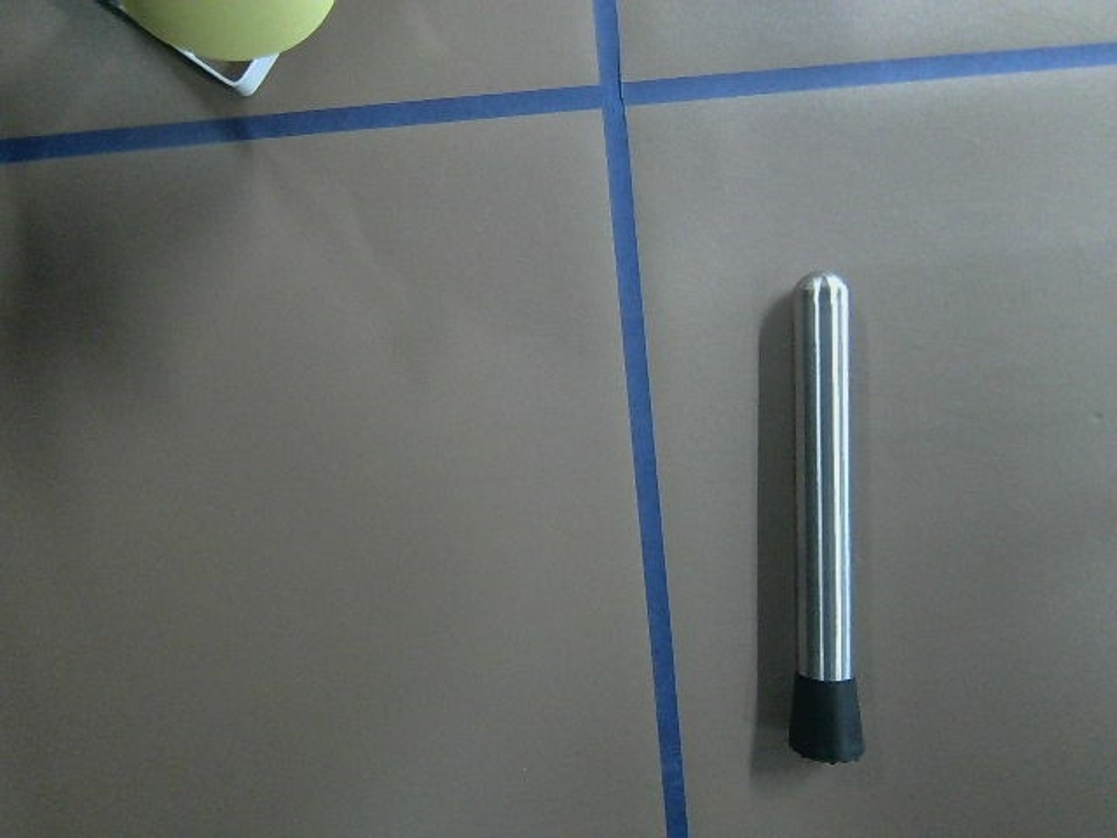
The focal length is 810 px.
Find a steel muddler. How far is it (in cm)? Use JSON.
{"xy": [821, 526], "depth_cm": 34.7}
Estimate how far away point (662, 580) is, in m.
0.36
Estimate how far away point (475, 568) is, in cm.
35.9
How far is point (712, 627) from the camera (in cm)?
36.6
